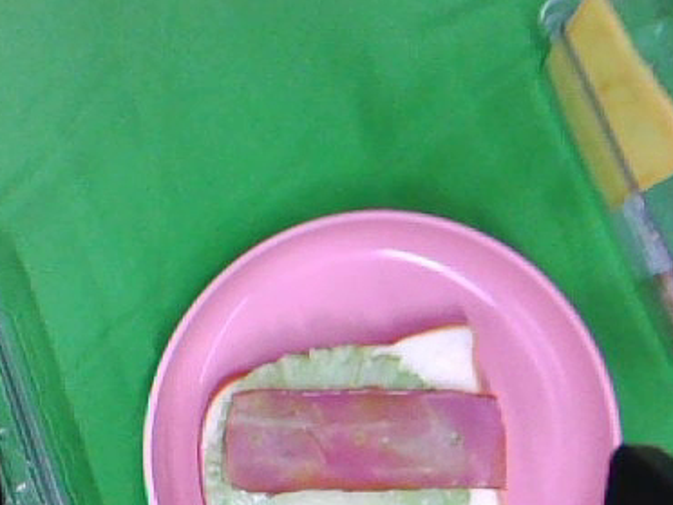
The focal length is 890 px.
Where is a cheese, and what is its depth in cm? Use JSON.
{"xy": [605, 73], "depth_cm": 38.6}
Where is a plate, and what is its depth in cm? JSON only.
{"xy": [371, 274], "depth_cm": 42.5}
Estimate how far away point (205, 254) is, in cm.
43.4
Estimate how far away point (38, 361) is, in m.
0.424
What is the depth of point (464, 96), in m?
0.450
